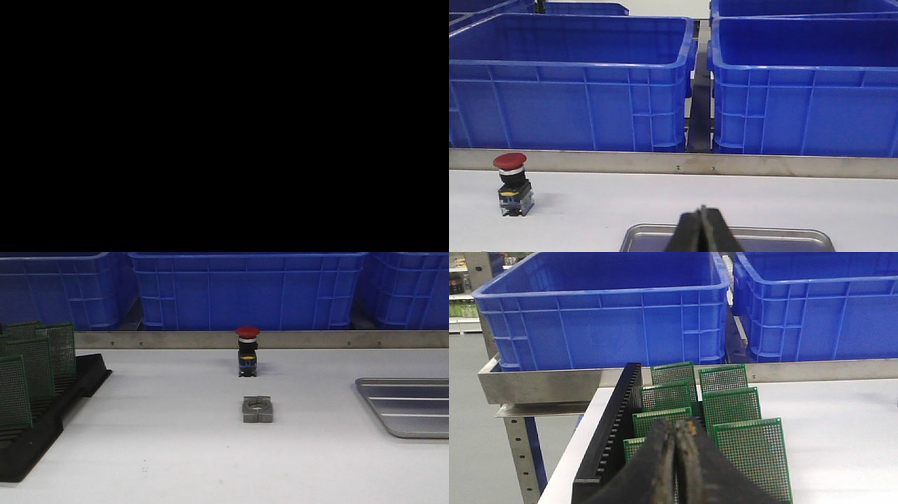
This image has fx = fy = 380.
To center on the tray at (812, 241), the arm must translate right.
Looking down the gripper's axis, the fingertips are behind the tray at (812, 241) by 10.9 inches.
In the tool frame, the up-or-down offset from the tool line to the tray at (812, 241) is 7.9 inches down.
